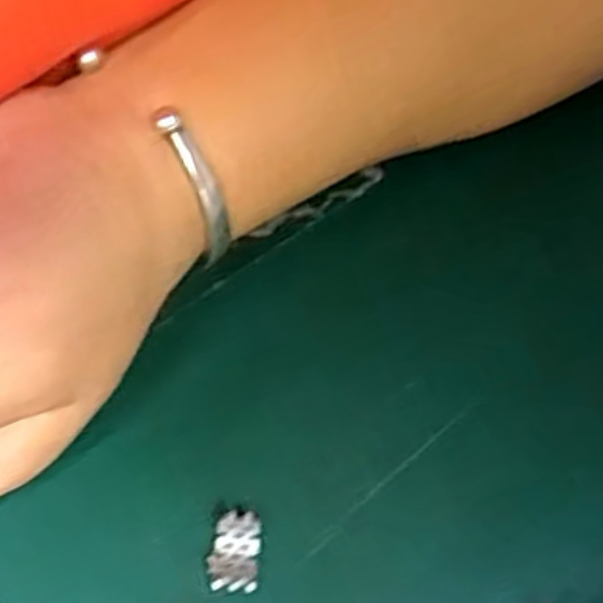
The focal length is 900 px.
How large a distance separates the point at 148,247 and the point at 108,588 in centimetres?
8.2

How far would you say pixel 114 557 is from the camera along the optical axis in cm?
20.9

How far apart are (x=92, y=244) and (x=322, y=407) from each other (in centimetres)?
8.2

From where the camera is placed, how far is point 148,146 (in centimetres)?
19.0

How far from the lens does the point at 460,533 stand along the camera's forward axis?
221 millimetres

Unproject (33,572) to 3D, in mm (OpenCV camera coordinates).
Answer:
(-63, 63, 206)

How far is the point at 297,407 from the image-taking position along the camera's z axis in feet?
0.757

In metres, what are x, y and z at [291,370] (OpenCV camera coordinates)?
(-0.003, 0.018, 0.237)

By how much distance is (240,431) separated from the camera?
0.740 feet

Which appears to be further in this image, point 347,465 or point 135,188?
point 347,465

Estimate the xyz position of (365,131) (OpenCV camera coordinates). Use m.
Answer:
(0.016, -0.043, 0.233)

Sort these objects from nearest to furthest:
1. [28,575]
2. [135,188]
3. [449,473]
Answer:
[135,188] < [28,575] < [449,473]

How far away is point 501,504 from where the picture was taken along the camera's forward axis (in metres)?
0.225

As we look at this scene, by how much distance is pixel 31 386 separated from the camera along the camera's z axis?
6.46 inches

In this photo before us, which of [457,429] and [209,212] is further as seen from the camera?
[457,429]

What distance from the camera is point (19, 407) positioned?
6.48 inches

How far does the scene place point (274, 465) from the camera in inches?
8.74

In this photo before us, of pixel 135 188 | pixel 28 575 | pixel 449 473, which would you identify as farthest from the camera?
pixel 449 473

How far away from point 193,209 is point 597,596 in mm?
135

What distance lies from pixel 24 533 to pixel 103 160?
0.090 metres

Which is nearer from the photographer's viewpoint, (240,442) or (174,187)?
(174,187)

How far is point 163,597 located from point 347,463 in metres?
0.055
